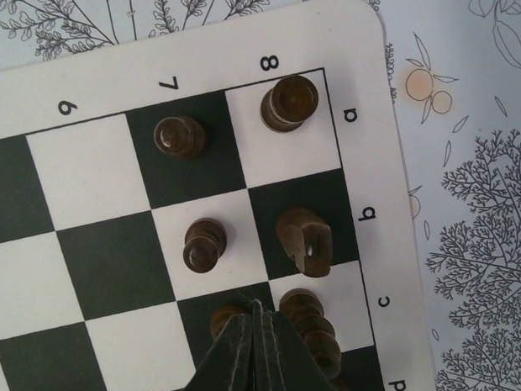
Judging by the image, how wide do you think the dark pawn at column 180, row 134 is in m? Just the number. 0.012
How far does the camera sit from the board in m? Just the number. 0.140
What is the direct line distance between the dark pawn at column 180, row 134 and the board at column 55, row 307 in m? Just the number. 0.088
